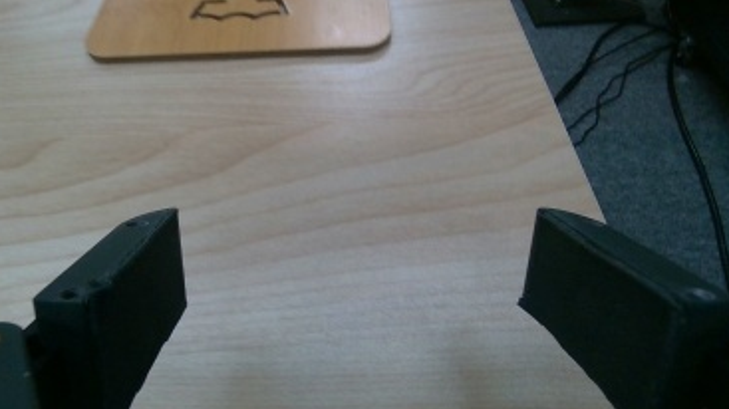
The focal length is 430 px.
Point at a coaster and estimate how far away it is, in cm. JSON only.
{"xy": [181, 10], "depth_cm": 20.7}
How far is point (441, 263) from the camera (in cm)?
13.6
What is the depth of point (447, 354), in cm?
12.1
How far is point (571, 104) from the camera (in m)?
1.048
